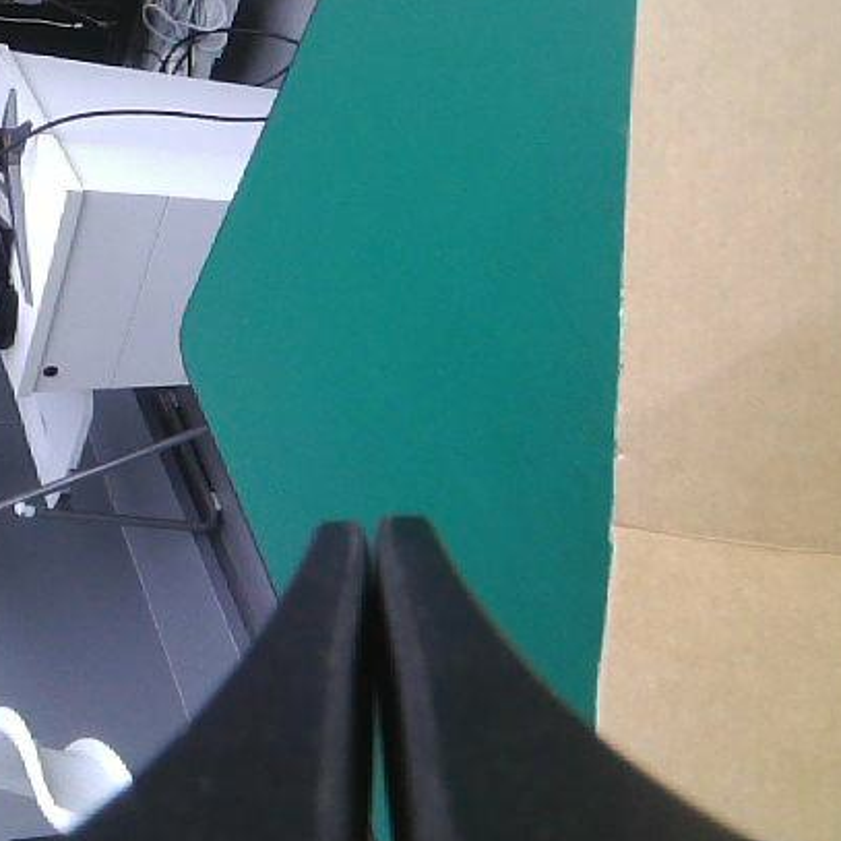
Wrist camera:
Q: How much further along its pointing direction must the tool tip go to reach the level of the bare cover at [825, 213]?
A: 187 millimeters
Q: Must the end effector translate rightward to align with the bare cover at [825, 213]?
A: Yes
